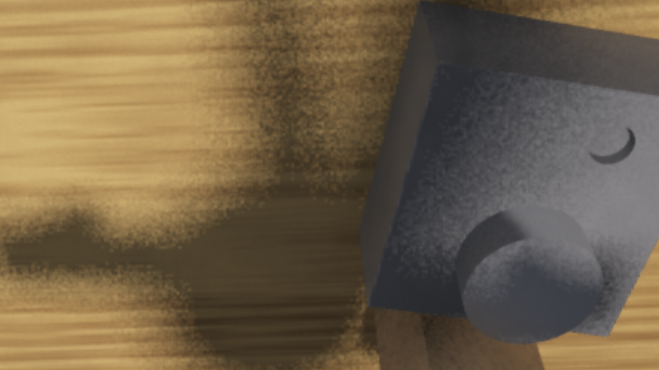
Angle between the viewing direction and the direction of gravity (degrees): 33 deg
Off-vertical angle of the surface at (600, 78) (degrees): 0 deg
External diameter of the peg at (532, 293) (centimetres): 3.4 centimeters
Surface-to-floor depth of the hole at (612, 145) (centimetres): 0.4 centimeters
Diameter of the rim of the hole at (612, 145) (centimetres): 1.1 centimeters
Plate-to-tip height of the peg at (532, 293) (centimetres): 1.3 centimeters
